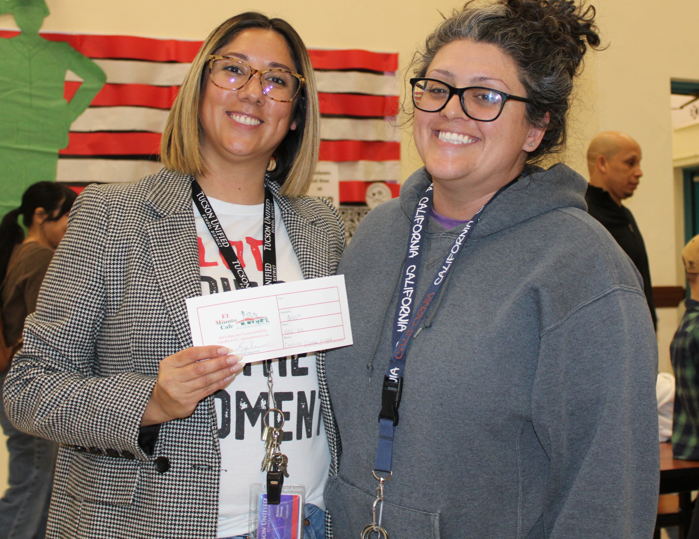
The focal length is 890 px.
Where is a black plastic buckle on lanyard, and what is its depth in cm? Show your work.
Position in the image: (391, 399)
Endpoints: (392, 381), (393, 426)
Size in pixels = sqrt((393 - 392)^2 + (426 - 381)^2) = 45 px
Actual size: about 5.4 cm
Depth = focal length * actual size / size in pixels = 890 * 5.4 / 45 = 106.8 cm
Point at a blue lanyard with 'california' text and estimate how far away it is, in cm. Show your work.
Position in the image: (412, 319)
Endpoints: (374, 474), (430, 184)
Size in pixels = sqrt((430 - 374)^2 + (474 - 184)^2) = 295 px
Actual size: about 36.7 cm
Depth = focal length * actual size / size in pixels = 890 * 36.7 / 295 = 110.7 cm
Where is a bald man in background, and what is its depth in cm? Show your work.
Position in the image: (613, 191)
Endpoints: (603, 133), (656, 328)
Size in pixels = sqrt((656 - 603)^2 + (328 - 133)^2) = 202 px
Actual size: about 59.2 cm
Depth = focal length * actual size / size in pixels = 890 * 59.2 / 202 = 260.8 cm
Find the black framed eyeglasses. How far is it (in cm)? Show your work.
Position in the image: (467, 98)
Endpoints: (413, 92), (530, 102)
Size in pixels = sqrt((530 - 413)^2 + (102 - 92)^2) = 117 px
Actual size: about 14.6 cm
Depth = focal length * actual size / size in pixels = 890 * 14.6 / 117 = 111.1 cm
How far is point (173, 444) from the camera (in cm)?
109.4
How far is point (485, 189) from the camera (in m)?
1.141
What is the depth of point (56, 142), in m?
2.356
